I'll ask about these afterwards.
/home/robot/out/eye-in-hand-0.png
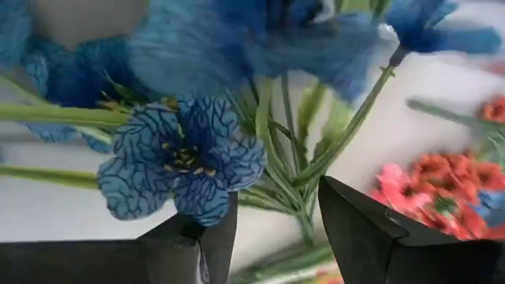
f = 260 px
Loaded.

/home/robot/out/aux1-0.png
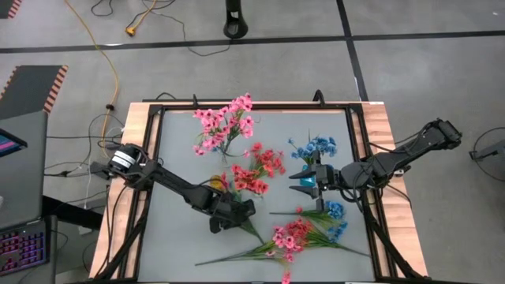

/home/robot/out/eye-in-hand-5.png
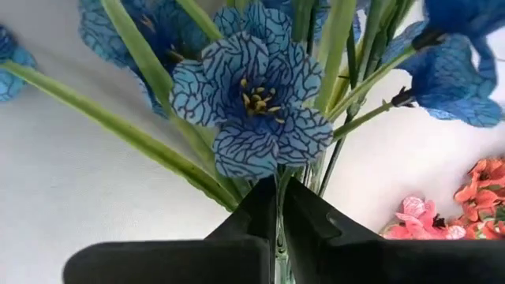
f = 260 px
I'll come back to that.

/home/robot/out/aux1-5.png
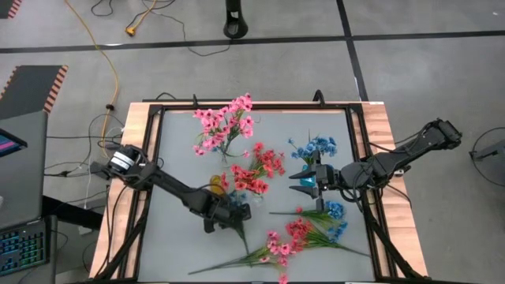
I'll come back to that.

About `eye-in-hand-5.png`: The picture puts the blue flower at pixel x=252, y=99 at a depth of 0.086 metres.
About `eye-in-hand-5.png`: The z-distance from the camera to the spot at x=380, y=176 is 0.161 metres.
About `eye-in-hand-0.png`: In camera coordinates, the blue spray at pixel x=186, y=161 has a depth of 0.068 metres.
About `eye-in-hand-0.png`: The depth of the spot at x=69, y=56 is 0.079 metres.
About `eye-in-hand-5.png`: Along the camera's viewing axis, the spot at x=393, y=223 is 0.198 metres out.
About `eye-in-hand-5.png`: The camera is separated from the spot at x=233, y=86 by 0.085 metres.
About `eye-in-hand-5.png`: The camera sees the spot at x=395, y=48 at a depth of 0.103 metres.
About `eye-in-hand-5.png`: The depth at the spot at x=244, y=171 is 0.083 metres.
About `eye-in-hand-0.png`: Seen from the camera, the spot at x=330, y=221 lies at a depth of 0.092 metres.
